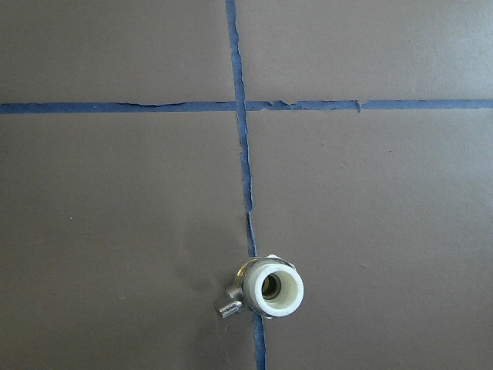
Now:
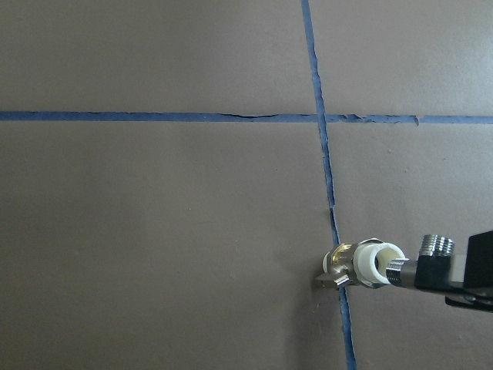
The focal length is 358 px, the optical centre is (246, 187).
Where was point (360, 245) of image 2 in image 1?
[255, 264]
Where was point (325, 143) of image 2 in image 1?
[244, 136]
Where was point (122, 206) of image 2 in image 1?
out of view
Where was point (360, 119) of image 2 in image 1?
[288, 106]
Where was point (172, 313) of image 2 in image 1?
[44, 343]
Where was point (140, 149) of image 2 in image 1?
[12, 148]
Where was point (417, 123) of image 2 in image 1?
[358, 110]
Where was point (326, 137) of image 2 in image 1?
[245, 128]
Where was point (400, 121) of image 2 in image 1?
[337, 107]
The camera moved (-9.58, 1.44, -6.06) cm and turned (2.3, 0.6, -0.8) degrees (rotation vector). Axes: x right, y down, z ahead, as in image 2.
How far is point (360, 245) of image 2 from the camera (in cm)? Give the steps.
Same point in image 1: (255, 264)
Lens distortion: small
Corrected for the turn = (255, 264) rotated by (-2.3, -0.6, 0.8) degrees = (250, 279)
Disparity in x = 250 - 360 = -110 px
Pixels from centre = 250 - 246 = 4 px
Depth = (focal length × move right - pixels from centre × move ahead) / disparity = (358 × (-9.58) - 4 × (-6.06)) / (-110) = (-3429.64 - (-24.24)) / (-110) = -3405.4 / (-110) = 31.0 cm
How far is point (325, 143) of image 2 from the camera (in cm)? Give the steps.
Same point in image 1: (244, 136)
Lens distortion: small
Corrected for the turn = (244, 136) rotated by (-2.3, -0.6, 0.8) degrees = (241, 151)
Disparity in x = 241 - 325 = -84 px
Pixels from centre = 241 - 246 = -5 px
Depth = (focal length × move right - pixels from centre × move ahead) / disparity = (358 × (-9.58) - (-5) × (-6.06)) / (-84) = (-3429.64 - 30.3) / (-84) = -3459.94 / (-84) = 41.2 cm
